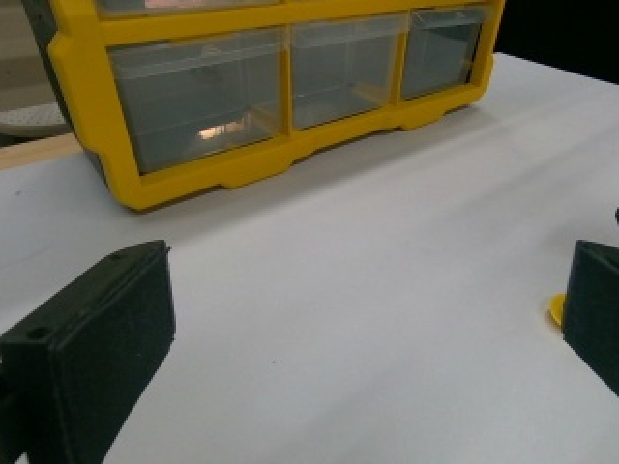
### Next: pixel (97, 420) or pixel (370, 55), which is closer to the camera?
pixel (97, 420)

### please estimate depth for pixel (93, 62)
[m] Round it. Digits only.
0.22

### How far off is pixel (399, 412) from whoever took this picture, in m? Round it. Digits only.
0.18

